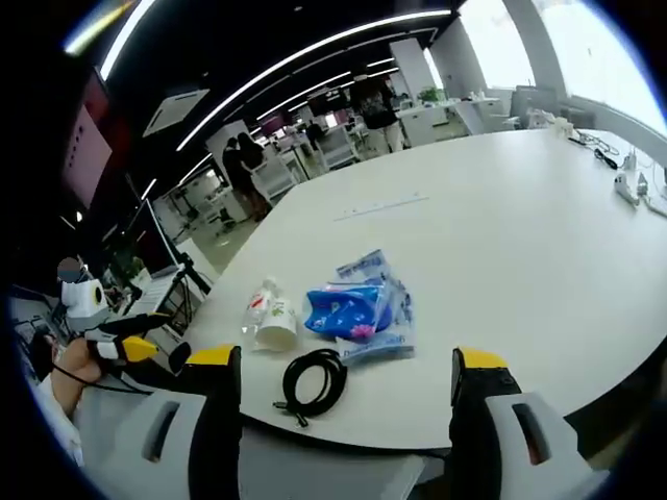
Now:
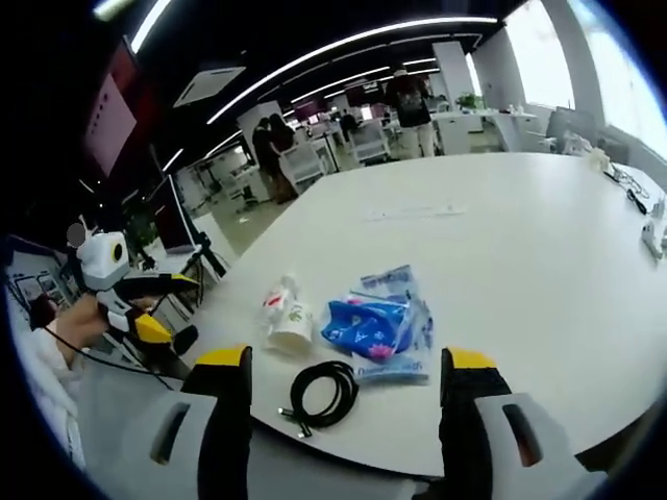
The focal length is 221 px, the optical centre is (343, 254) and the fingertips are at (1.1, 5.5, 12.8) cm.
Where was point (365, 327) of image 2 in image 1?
[344, 311]
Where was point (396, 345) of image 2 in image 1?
[376, 322]
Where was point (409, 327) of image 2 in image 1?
[387, 305]
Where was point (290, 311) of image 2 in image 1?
[272, 309]
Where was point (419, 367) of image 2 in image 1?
[402, 340]
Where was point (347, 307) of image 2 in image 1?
[325, 295]
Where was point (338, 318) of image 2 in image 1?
[318, 308]
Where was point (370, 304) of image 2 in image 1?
[347, 290]
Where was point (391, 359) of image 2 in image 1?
[374, 337]
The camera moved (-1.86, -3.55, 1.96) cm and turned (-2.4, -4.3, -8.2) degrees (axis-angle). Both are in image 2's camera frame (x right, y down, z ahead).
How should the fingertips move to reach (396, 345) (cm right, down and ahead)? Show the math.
Match in image 1: (376, 322)
Lens distortion: too large to triangulate
Depth ≈ 28.8 cm
Right of the camera ≈ 7.5 cm
Down from the camera ≈ 13.0 cm
From the fingertips = (right, down, depth) - fingertips = (7.5, 13.0, 28.8) - (1.1, 5.5, 12.8) = (6.4, 7.5, 16.0) cm
Would the fingertips close on that exact spot? no
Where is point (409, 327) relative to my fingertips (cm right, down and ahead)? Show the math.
Match in image 1: (387, 305)
Lens distortion: too large to triangulate
Depth ≈ 31.6 cm
Right of the camera ≈ 10.0 cm
Down from the camera ≈ 11.3 cm
From the fingertips = (right, down, depth) - fingertips = (10.0, 11.3, 31.6) - (1.1, 5.5, 12.8) = (8.9, 5.8, 18.8) cm
Would the fingertips close on that exact spot? no
